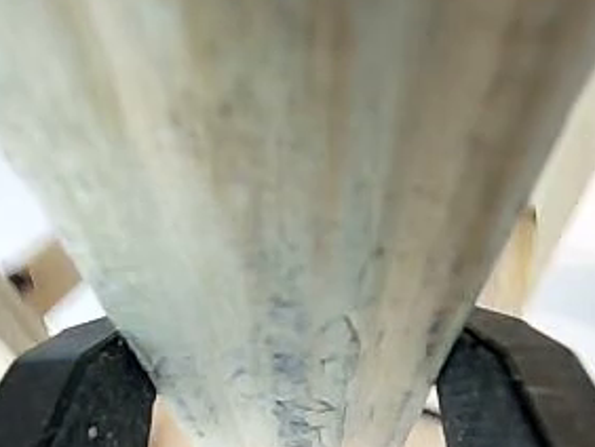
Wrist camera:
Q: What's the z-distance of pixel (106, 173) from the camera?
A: 5.2 centimetres
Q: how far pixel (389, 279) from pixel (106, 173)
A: 2.7 centimetres
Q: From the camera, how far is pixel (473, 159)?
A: 5.1 centimetres
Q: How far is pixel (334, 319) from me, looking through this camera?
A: 6.4 centimetres
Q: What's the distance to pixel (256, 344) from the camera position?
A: 6.8 centimetres
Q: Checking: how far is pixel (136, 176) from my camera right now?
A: 5.2 centimetres
